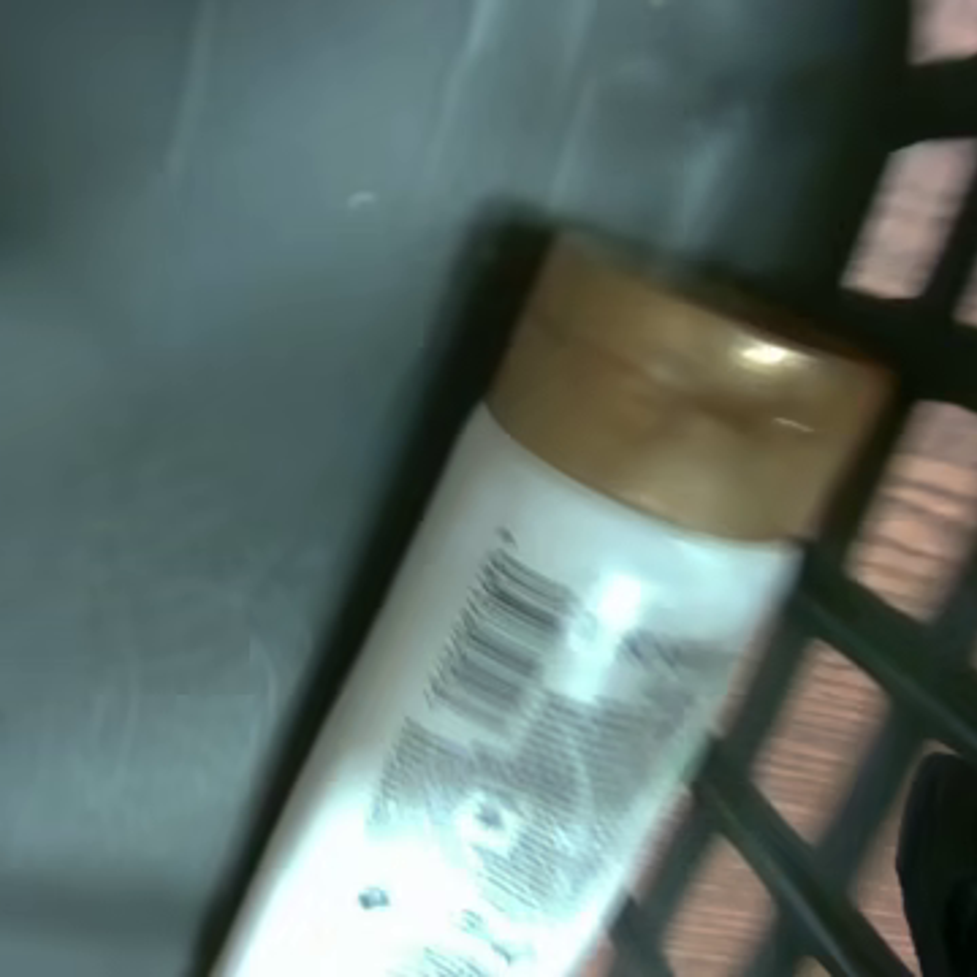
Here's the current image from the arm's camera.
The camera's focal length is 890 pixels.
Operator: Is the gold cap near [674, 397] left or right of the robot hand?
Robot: right
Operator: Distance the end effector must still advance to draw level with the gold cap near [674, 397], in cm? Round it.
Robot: 4cm
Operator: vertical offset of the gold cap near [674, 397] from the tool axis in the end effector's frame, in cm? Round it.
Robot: up 3cm
